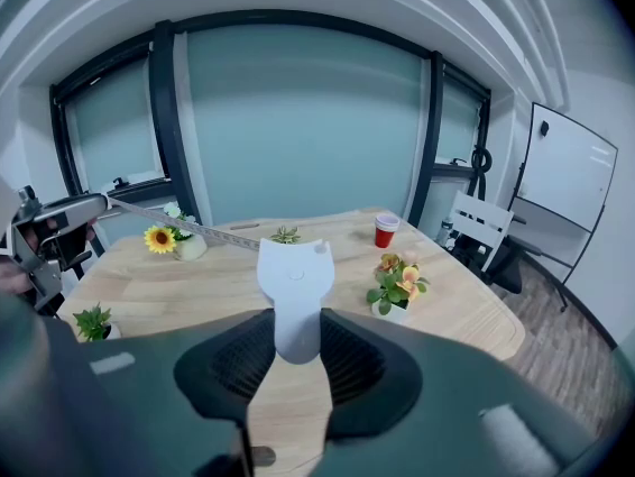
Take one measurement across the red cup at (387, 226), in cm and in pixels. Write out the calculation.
Actual size: about 10.6 cm
Edge pixels: (387, 213), (387, 246)
Size in the image = 246 - 213 = 33 px
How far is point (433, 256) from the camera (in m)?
0.47
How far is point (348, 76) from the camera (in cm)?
77.4
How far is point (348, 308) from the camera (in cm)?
34.8
